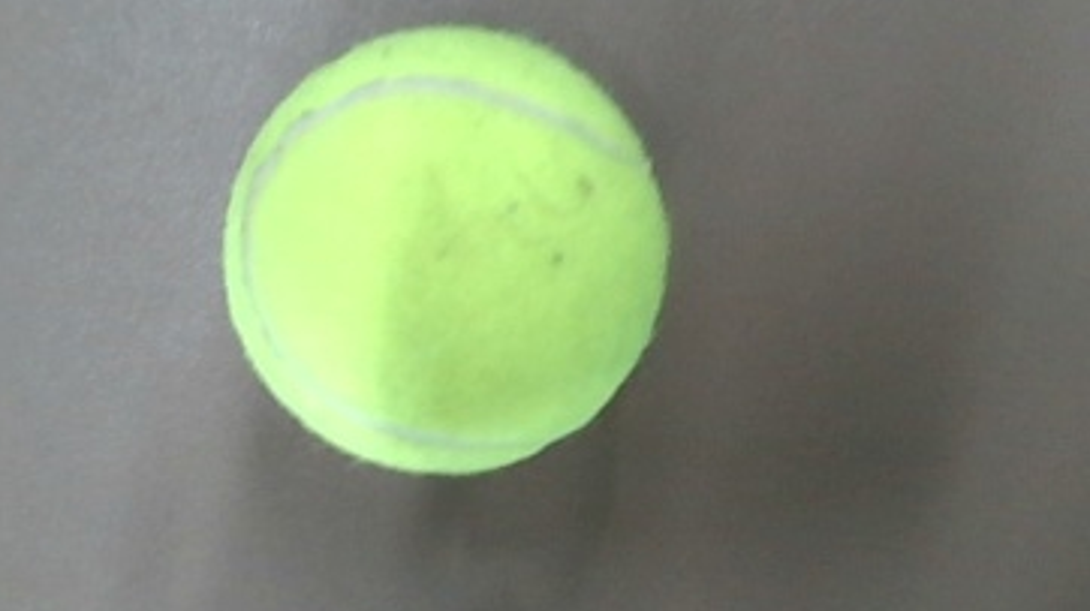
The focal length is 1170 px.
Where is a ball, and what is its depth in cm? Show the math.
Location: (447, 248)
Edge pixels: (287, 410), (604, 93)
Span in the image = √((604 - 287)² + (410 - 93)²) = 448 px
Real span ≈ 6.7 cm
Depth = focal length × real span / span in the image = 1170 × 6.7 / 448 = 17.5 cm
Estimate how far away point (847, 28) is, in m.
0.20
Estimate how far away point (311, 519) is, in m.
0.20
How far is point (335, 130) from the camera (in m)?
0.16
